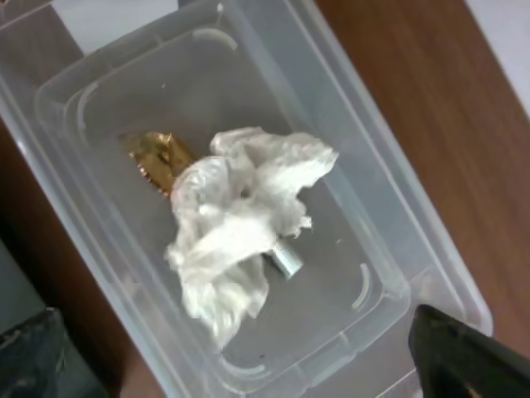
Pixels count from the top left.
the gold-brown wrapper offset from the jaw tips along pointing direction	21.0cm
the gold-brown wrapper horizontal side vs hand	left
